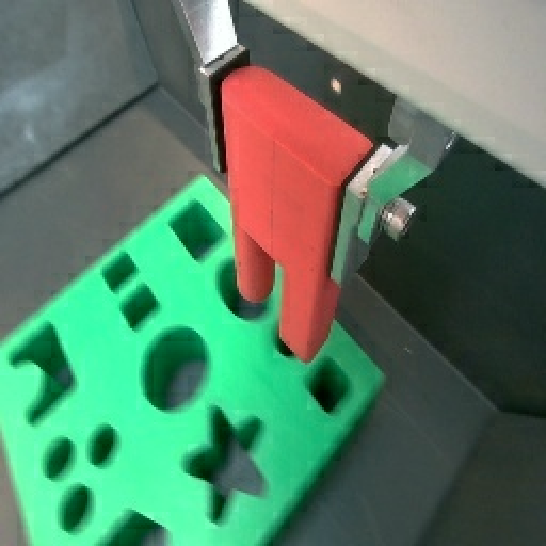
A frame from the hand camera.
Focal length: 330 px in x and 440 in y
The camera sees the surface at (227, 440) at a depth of 27.4 cm.
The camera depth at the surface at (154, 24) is 45.8 cm.
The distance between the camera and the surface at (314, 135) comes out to 11.7 cm.
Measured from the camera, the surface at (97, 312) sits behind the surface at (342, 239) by 16.5 cm.
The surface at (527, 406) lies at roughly 24.8 cm from the camera.
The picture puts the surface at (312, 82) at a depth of 30.6 cm.
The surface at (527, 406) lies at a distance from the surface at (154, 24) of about 52.9 cm.
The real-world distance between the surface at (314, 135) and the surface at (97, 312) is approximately 24.2 cm.
